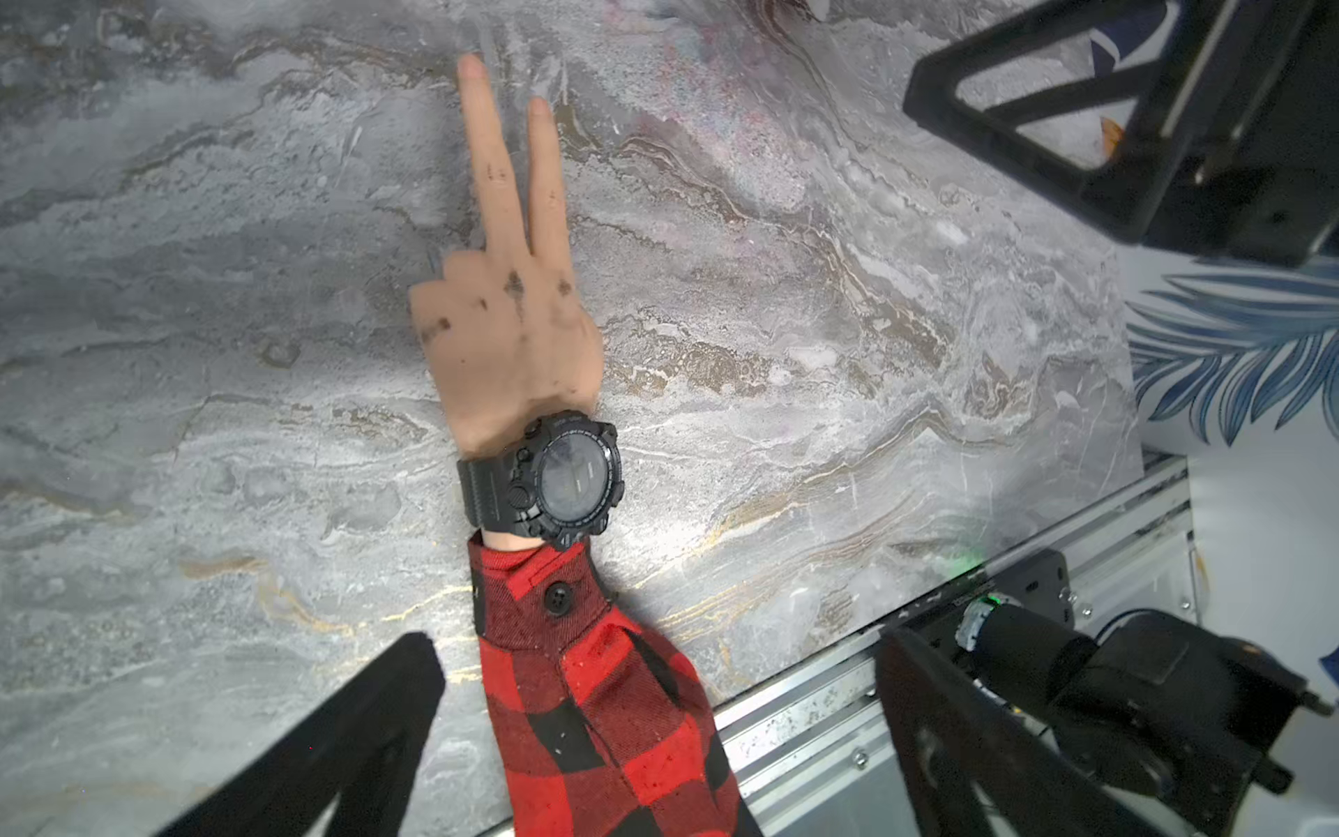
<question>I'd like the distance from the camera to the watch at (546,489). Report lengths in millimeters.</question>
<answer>192 mm</answer>
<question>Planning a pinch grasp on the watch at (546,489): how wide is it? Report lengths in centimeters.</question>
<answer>6.7 cm</answer>
